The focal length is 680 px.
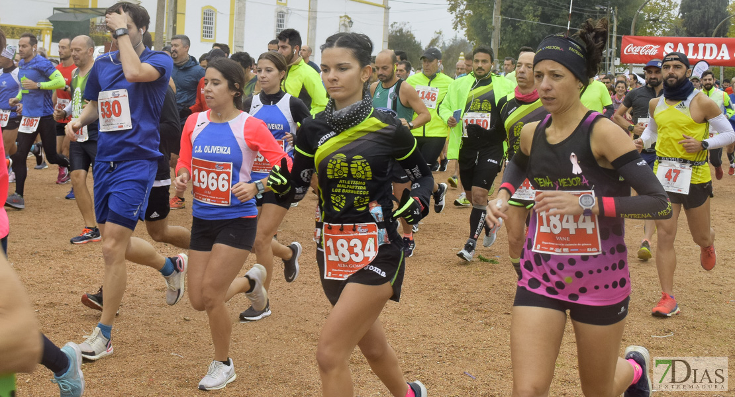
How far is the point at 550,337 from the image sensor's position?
3.11 m

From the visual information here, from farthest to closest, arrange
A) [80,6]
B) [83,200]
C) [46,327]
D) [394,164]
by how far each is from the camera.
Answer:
[80,6] → [83,200] → [46,327] → [394,164]

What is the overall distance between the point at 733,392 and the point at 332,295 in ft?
9.51

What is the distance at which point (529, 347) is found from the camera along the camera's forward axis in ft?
10.1

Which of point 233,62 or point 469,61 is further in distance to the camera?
point 469,61

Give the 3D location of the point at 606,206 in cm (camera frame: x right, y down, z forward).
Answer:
(107, 4, 307)

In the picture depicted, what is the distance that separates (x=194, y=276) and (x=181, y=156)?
0.97 meters

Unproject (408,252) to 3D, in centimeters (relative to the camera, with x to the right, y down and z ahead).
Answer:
(29, 38, 486)

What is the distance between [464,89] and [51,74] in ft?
21.8

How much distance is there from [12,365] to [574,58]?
270 cm

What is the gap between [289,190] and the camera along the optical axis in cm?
390

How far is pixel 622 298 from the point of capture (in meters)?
3.25

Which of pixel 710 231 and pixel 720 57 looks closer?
pixel 710 231

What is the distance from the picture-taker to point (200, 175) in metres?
4.72

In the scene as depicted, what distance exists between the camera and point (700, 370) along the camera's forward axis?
16.4ft

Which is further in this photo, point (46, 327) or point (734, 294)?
point (734, 294)

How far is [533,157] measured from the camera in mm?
3418

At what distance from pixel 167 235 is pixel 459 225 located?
18.9ft

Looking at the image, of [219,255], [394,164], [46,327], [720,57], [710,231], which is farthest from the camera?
[720,57]

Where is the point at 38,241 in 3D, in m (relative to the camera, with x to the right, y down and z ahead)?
(-4.09, 0.53, 8.48)

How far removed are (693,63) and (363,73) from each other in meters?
21.7

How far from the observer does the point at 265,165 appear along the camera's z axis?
5.71m

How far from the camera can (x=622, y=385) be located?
12.1ft
